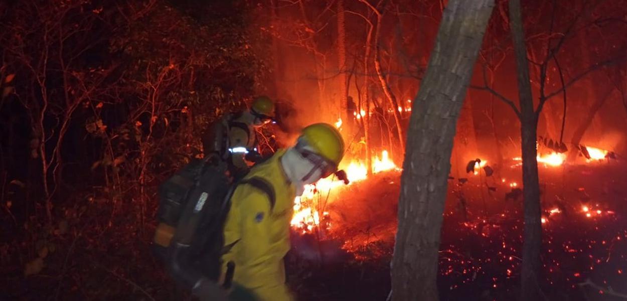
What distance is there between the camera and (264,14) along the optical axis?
11.4 metres

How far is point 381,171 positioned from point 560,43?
734 centimetres

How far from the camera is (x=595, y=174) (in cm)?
1177

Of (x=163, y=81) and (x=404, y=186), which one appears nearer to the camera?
(x=404, y=186)

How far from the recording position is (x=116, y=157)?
27.4 ft

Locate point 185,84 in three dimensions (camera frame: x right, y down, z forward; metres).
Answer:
(-2.12, -1.09, 8.77)

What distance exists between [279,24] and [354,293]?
8.96m

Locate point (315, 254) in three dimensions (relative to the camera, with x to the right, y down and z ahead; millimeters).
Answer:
(31, 1400, 7172)

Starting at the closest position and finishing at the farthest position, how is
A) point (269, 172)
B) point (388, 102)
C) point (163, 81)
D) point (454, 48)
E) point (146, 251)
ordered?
point (269, 172) → point (454, 48) → point (146, 251) → point (163, 81) → point (388, 102)

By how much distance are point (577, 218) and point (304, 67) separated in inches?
376

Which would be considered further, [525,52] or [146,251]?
[146,251]

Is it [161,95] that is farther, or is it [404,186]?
[161,95]

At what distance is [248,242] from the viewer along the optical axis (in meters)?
2.60

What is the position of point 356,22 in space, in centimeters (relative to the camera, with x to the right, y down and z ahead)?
(125, -374, 1548)

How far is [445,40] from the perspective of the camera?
3172 mm

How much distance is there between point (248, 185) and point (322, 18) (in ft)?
42.8

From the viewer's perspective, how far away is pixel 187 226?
8.86 ft

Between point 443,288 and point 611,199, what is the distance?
200 inches

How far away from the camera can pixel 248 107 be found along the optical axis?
369 inches

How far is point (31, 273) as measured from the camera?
5.84 meters

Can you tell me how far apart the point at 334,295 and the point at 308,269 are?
0.79 metres

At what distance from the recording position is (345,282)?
638 cm

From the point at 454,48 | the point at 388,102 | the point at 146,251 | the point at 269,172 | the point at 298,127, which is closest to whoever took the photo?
the point at 269,172
